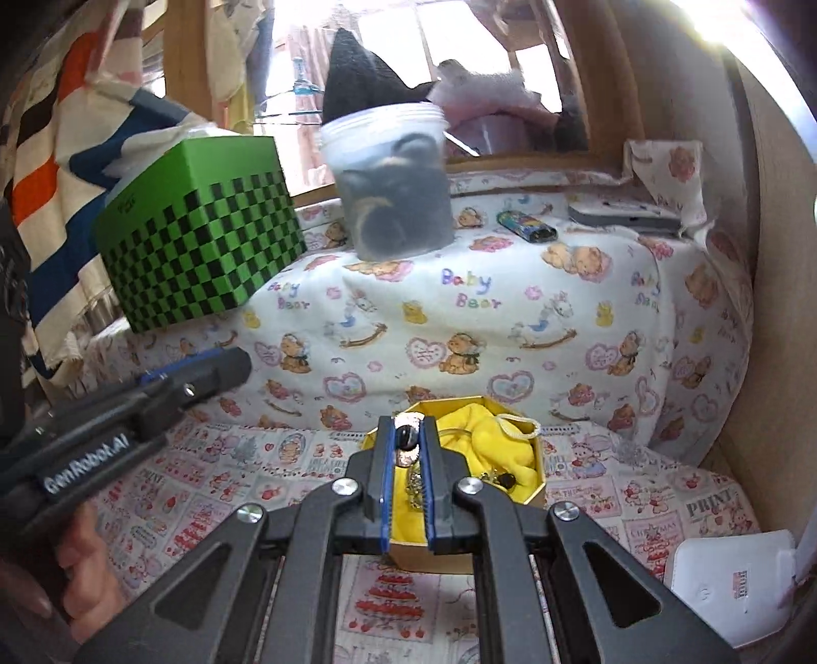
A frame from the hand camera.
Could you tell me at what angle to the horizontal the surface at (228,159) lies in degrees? 89
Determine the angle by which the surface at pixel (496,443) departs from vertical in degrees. 63
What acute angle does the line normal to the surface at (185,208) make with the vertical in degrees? 86
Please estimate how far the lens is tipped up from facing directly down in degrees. 64
